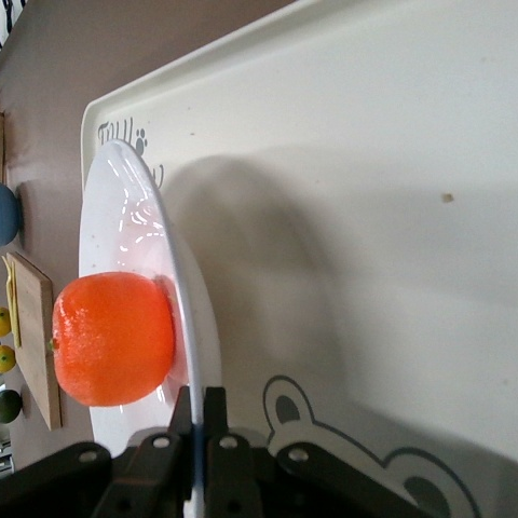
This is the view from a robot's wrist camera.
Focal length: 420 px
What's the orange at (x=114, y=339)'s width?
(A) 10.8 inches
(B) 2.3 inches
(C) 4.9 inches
B
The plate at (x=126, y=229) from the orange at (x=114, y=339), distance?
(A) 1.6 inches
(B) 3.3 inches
B
